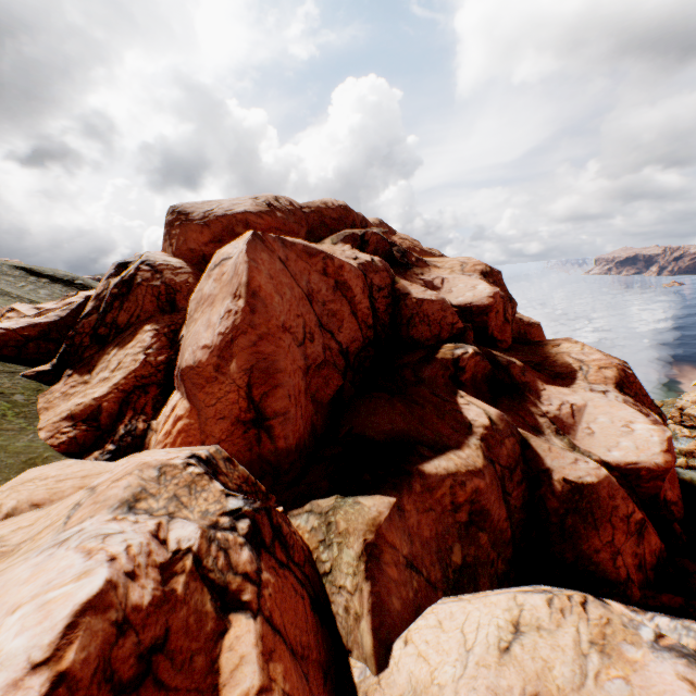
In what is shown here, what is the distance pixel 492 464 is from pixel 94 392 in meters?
24.6

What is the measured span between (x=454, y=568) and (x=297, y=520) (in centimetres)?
642

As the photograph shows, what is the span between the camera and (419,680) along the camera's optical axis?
24.6 feet

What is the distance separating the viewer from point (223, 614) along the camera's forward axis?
6523 mm

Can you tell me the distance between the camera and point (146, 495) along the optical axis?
27.7 feet

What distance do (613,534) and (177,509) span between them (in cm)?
2120

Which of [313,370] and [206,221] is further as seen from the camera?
[206,221]

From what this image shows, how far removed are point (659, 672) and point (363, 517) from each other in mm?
7087

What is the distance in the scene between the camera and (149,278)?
26.5 metres

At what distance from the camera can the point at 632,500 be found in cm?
2058

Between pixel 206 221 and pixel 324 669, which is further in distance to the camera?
pixel 206 221

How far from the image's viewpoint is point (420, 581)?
11.2m

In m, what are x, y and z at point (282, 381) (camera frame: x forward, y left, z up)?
(16.19, 3.06, -1.54)

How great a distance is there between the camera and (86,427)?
842 inches

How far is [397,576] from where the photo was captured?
1033 centimetres

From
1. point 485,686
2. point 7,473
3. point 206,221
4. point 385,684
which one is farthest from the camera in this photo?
point 206,221

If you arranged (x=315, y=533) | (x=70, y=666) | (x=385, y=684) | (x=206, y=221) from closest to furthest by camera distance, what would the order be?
(x=70, y=666), (x=385, y=684), (x=315, y=533), (x=206, y=221)

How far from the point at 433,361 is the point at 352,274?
8.30m

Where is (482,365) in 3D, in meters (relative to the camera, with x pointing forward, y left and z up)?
(24.73, -9.55, -1.28)

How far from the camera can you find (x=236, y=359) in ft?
50.8

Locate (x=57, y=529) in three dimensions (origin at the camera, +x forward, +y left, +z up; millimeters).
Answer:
(7992, 6681, -4158)

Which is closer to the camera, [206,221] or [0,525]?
[0,525]

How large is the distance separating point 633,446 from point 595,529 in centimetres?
651
